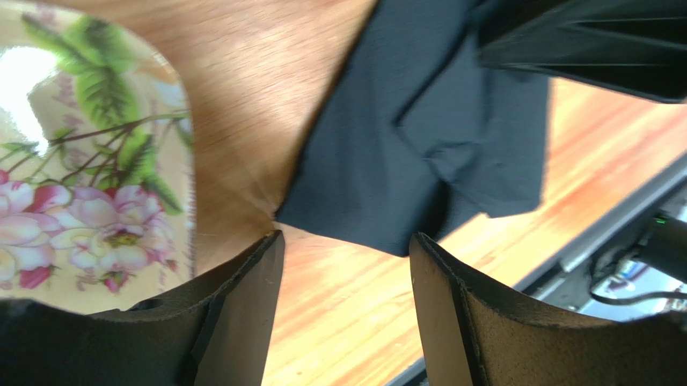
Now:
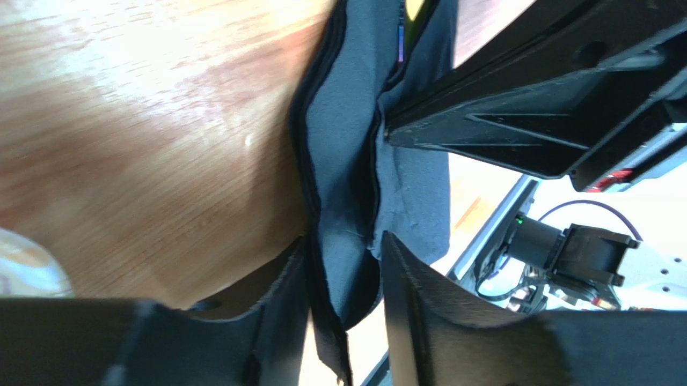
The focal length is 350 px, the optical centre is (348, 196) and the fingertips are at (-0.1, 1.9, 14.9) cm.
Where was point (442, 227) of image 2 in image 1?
[533, 175]
